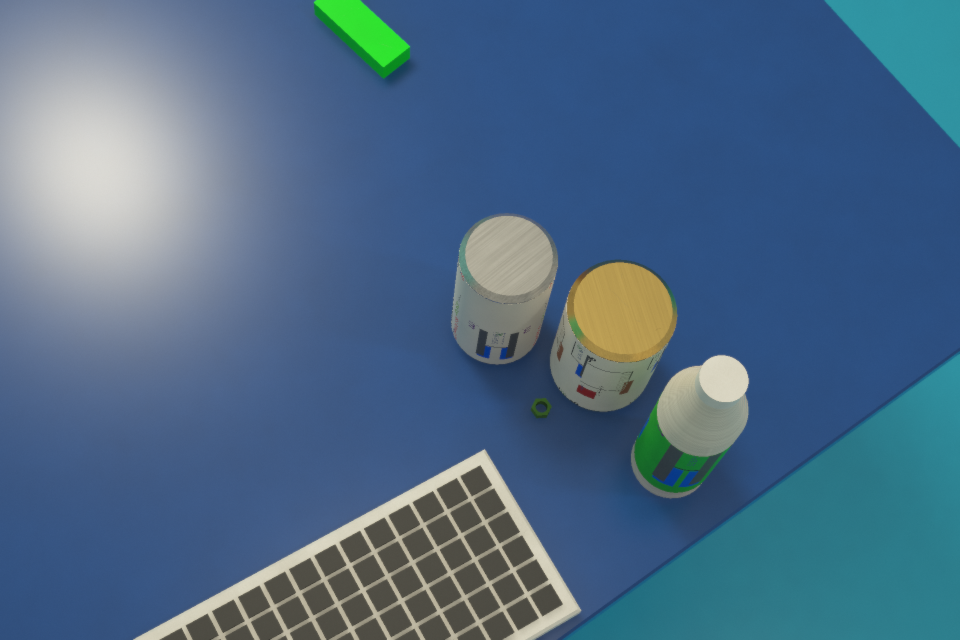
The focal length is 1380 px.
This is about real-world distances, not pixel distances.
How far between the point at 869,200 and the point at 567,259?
0.246 meters

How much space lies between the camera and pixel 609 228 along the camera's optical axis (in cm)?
106.0

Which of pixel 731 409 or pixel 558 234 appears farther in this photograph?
pixel 558 234

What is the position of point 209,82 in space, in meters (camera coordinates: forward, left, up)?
(1.086, 0.213, 0.187)

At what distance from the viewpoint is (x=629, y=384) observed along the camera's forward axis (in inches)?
37.39

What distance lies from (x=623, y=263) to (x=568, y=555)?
0.207 metres

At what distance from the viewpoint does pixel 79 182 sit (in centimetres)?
104.6

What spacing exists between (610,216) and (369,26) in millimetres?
245

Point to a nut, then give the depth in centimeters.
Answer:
(545,404), 99.8 centimeters

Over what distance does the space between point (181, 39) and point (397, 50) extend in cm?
17.3

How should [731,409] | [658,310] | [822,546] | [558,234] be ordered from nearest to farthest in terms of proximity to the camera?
[731,409] → [658,310] → [558,234] → [822,546]

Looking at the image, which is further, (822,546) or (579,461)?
(822,546)

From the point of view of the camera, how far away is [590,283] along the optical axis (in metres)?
0.920

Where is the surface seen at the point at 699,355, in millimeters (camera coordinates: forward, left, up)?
(1025, -163, -26)

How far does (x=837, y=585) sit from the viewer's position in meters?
1.687

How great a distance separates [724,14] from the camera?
114.2 cm

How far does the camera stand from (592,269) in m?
0.925

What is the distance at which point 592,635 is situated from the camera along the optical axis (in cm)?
164.5
